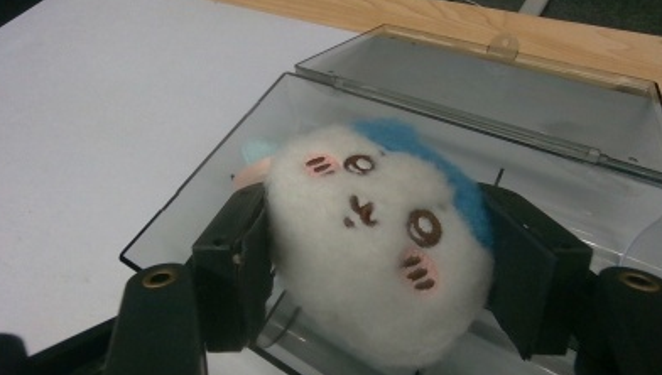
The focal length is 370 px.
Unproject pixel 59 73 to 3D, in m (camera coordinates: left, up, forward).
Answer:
(0.230, 0.097, 0.313)

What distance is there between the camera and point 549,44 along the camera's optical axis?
28.0 cm

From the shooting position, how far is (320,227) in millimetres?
71

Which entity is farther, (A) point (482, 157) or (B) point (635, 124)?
(B) point (635, 124)

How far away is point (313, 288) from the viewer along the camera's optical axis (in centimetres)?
7.4

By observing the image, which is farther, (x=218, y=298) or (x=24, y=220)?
(x=24, y=220)

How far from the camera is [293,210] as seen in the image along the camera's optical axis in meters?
0.07

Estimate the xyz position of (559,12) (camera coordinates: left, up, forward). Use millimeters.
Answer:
(-845, 645, 1338)

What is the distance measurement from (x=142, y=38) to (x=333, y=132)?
12.63 inches

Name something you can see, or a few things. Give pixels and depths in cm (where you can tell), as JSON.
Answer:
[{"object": "open clear plastic box", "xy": [519, 97]}, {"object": "white plush toy", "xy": [375, 242], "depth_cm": 7.1}]

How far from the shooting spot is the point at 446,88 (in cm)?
23.9

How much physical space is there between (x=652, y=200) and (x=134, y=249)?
206mm

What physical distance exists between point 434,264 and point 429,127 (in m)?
0.12

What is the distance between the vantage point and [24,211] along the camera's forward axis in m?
0.23

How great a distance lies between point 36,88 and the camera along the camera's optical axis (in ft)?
1.00

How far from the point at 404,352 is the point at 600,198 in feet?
0.45

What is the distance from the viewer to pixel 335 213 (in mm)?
72

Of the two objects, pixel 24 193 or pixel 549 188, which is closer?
pixel 549 188
